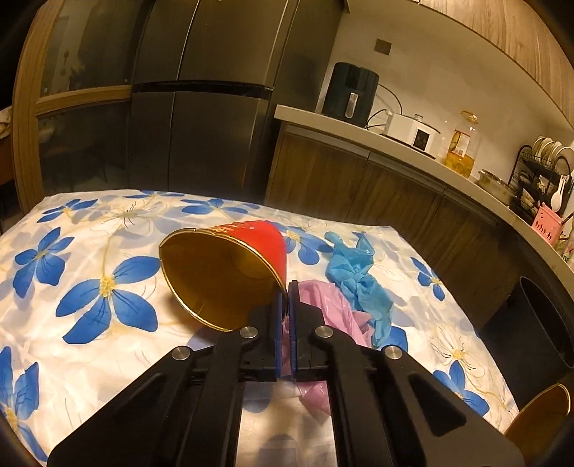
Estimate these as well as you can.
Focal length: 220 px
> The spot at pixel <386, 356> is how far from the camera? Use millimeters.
Roughly 63 millimeters from the viewpoint.
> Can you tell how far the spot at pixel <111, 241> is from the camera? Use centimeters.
Maybe 17.8 centimeters.
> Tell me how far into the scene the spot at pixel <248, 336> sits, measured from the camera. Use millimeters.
It's 77 millimeters away.
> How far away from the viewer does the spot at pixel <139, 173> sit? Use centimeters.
The depth is 84.4 centimeters.
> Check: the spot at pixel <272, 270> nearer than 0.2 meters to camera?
Yes
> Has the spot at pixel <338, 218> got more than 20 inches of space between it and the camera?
Yes
